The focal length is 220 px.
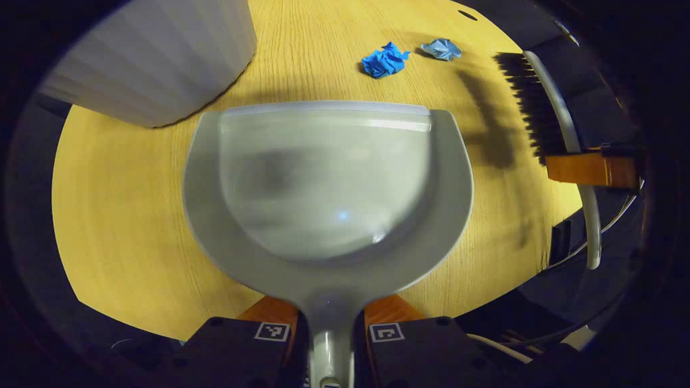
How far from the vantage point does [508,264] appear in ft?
0.65

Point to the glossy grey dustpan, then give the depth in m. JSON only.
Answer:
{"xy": [326, 184], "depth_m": 0.155}

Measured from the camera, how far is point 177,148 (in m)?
0.16

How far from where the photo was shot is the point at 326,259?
5.72 inches

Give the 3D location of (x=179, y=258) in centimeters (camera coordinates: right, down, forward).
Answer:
(-15.4, 6.7, 15.2)

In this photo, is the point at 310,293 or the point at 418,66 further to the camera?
the point at 418,66

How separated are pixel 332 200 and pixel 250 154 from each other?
0.240 feet

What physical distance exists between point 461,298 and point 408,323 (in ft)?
0.53

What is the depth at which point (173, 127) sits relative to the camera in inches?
6.37

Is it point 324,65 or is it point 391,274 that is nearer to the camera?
point 391,274

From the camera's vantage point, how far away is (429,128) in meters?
0.16

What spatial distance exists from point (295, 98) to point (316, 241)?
0.476 ft

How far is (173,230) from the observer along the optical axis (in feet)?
0.50

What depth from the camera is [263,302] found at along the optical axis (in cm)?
10.1

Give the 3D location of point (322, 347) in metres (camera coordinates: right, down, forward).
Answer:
(-0.012, 0.097, 0.092)

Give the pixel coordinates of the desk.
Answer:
(115, 211)

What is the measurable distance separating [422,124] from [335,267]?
0.14 m

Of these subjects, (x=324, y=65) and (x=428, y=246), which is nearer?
(x=428, y=246)

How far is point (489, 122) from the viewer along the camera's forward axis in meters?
0.21
